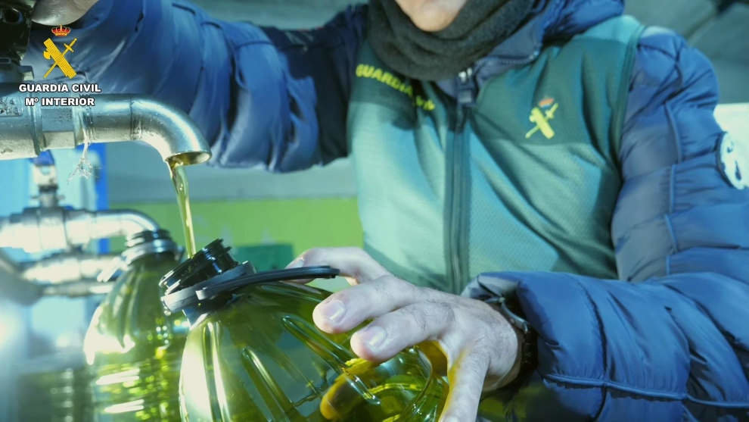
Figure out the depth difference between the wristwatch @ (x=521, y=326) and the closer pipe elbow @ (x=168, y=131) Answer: 11.7 cm
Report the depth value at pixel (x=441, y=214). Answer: 104.4 cm
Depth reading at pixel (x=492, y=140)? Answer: 103.2 cm
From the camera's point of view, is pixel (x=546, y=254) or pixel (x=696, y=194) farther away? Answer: pixel (x=546, y=254)
